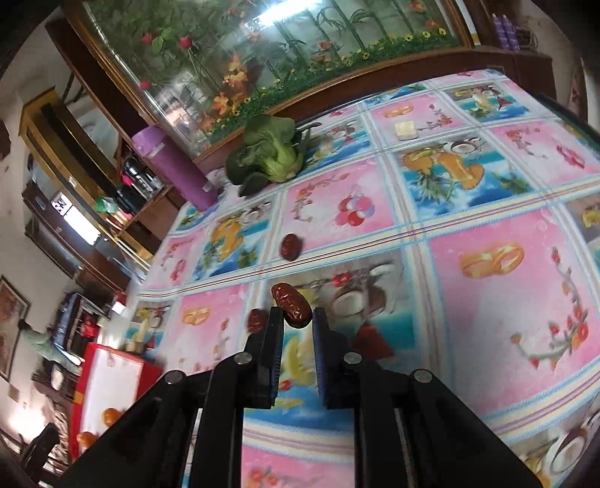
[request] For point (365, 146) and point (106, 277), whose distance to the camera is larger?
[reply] point (106, 277)
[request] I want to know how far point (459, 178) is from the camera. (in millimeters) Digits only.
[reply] 170
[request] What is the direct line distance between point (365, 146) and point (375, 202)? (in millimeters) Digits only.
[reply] 130
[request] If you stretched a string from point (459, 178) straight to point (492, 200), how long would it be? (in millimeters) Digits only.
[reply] 43
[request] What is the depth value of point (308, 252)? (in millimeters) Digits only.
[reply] 214
